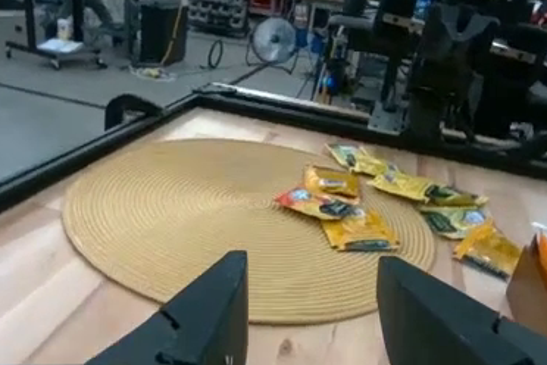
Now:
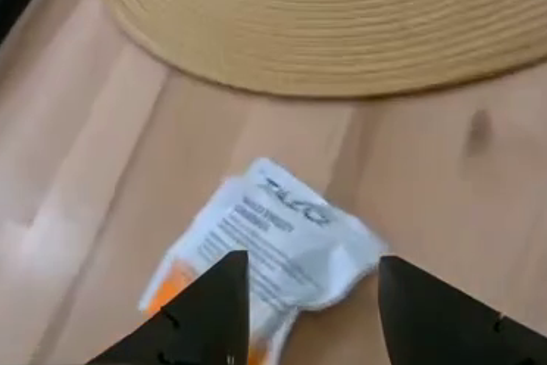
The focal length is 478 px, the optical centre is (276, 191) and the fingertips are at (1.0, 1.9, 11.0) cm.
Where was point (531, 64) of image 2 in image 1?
[313, 323]
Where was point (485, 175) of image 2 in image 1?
out of view
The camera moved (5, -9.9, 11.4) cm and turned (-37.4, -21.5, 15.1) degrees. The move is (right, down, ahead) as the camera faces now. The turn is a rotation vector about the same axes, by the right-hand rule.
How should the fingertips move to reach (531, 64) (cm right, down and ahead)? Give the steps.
Match in image 1: (313, 323)
Lens distortion: small
With the camera's turn undone = (313, 323) rotated by (37.4, 21.5, -15.1) degrees = (514, -52)
Disparity in y = -52 - 64 = -116 px
Pixels from centre = -52 - 191 = -243 px
Depth = (focal length * move down - pixels from centre * move ahead) / disparity = (478 * (-9.9) - (-243) * 11.4) / (-116) = (-4732.2 - (-2770.2)) / (-116) = -1962 / (-116) = 16.9 cm
Right of the camera = (x - centre x) * depth / focal length = (531 - 276) * 16.9 / 478 = 9.0 cm
Down from the camera = (y - centre y) * depth / focal length = (64 - 191) * 16.9 / 478 = -4.5 cm
From the fingertips = (right, down, depth) - fingertips = (9.0, -4.5, 16.9) - (1.0, 1.9, 11.0) = (8.0, -6.4, 5.9) cm
Between the fingers? no
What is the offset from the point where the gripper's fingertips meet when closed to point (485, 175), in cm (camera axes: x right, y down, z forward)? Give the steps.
Match in image 1: out of view, so can't triangulate
Depth by eye: about 16.0 cm
Right of the camera = (x - centre x) * depth / focal length = (485 - 276) * 16.0 / 478 = 7.0 cm
Down from the camera = (y - centre y) * depth / focal length = (175 - 191) * 16.0 / 478 = -0.5 cm
From the fingertips = (right, down, depth) - fingertips = (7.0, -0.5, 16.0) - (1.0, 1.9, 11.0) = (6.0, -2.4, 5.0) cm
Between the fingers? no
